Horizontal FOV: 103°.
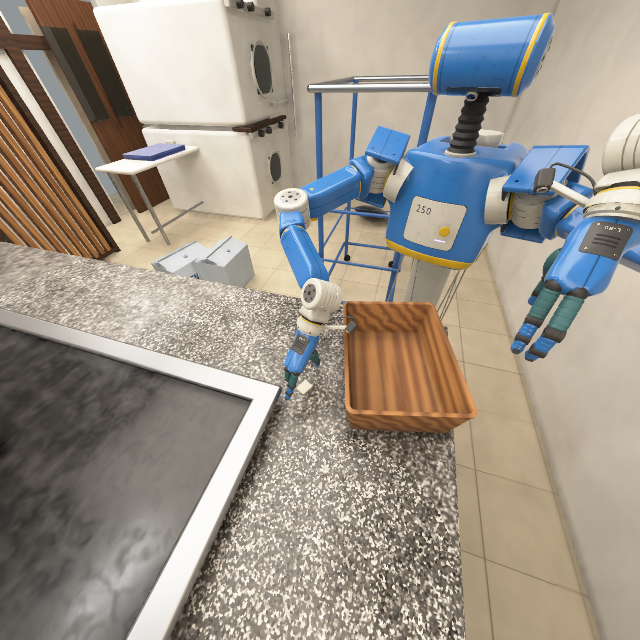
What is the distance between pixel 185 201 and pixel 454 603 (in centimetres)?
453.0

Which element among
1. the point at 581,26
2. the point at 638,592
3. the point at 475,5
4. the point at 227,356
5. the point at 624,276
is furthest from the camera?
the point at 475,5

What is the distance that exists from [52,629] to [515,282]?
2764 millimetres

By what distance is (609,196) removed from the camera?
272 millimetres

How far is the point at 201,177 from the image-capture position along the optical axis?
335.9 cm

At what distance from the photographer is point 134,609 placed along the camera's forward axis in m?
0.384

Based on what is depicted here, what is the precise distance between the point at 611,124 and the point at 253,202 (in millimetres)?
3244

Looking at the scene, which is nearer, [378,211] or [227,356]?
[227,356]

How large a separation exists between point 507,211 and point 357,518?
2.623 ft

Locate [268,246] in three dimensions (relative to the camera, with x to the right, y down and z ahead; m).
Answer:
(-0.623, -0.889, 3.040)

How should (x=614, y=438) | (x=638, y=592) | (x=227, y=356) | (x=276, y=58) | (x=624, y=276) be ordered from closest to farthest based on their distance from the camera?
(x=227, y=356), (x=638, y=592), (x=614, y=438), (x=624, y=276), (x=276, y=58)

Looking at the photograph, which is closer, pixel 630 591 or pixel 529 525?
pixel 630 591

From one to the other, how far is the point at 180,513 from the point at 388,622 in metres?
0.390

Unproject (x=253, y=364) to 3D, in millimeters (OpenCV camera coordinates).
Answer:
(-196, 131, 739)

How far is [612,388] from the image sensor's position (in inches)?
42.84

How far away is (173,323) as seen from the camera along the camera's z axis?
866mm

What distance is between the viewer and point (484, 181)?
25.79 inches

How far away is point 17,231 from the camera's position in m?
2.198

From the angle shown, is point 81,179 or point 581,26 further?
point 81,179

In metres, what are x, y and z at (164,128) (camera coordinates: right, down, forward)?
(-1.923, -2.368, 3.108)

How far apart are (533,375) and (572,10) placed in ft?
9.949

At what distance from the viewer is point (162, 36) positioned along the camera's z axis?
245.4 centimetres

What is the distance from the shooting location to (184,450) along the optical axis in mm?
544
